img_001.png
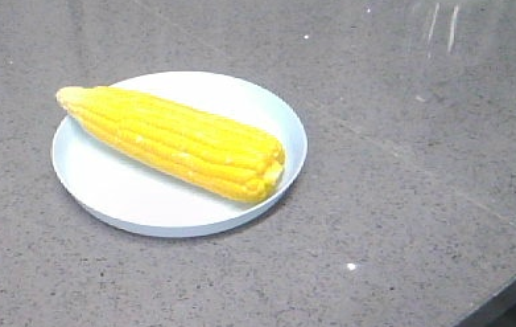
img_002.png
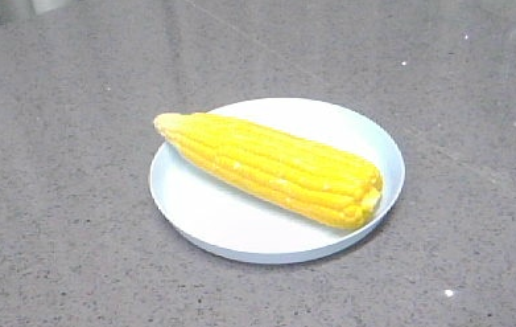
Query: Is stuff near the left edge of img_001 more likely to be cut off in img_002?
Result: no
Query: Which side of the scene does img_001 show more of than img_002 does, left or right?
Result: right
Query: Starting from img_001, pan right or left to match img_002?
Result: left
